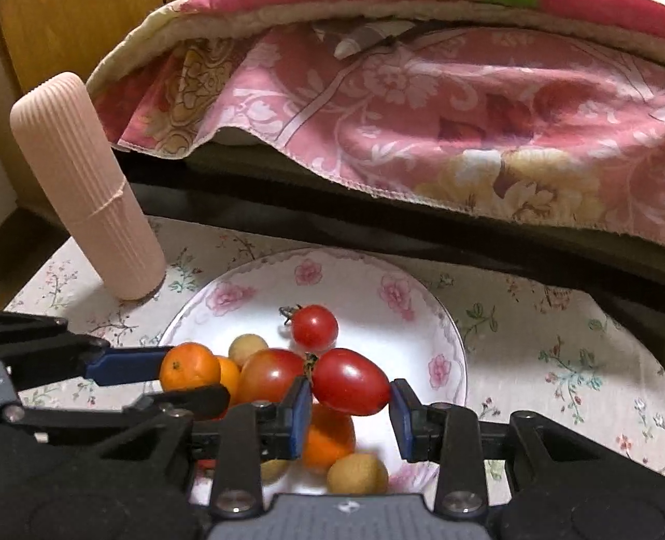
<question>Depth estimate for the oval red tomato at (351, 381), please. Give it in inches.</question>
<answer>5.2 inches.</answer>
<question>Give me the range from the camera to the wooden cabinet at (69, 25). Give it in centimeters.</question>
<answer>45.8 centimeters.</answer>
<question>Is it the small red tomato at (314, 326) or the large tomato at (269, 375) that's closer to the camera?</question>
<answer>The large tomato.</answer>
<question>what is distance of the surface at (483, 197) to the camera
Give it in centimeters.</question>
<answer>17.2 centimeters.</answer>
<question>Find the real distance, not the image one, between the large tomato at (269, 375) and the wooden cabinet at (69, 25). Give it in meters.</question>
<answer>0.711 meters.</answer>
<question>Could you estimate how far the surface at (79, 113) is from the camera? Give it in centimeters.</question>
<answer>19.2 centimeters.</answer>
